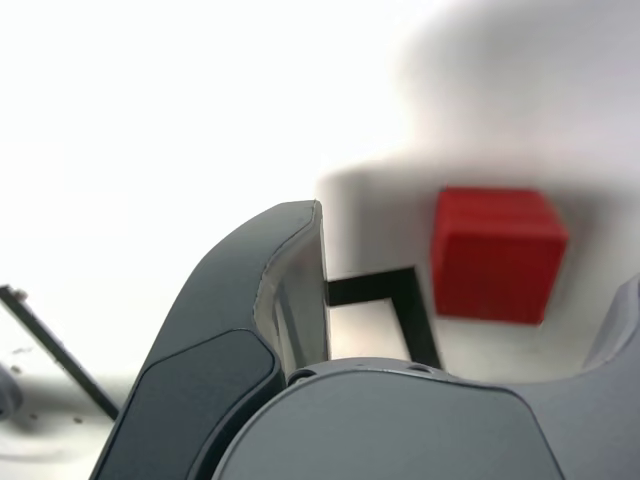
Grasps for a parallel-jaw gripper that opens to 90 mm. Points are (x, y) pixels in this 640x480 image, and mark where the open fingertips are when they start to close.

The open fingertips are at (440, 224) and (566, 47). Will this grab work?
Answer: No

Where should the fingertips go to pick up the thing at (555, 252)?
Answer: [[385, 194], [609, 200]]

